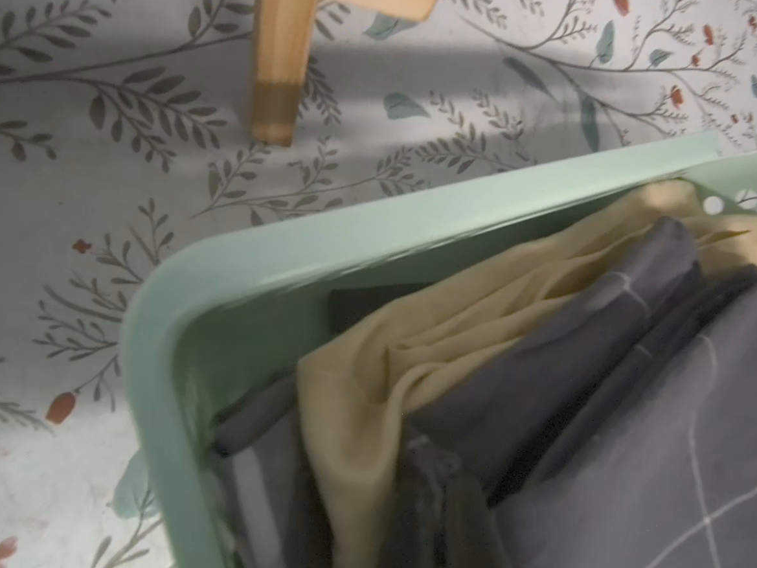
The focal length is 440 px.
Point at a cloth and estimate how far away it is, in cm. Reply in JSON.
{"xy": [465, 333], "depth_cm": 11.4}
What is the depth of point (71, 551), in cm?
12.7
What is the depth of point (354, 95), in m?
0.182
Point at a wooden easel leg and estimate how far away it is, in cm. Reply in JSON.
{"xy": [284, 7], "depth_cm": 11.7}
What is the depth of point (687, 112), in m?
0.312
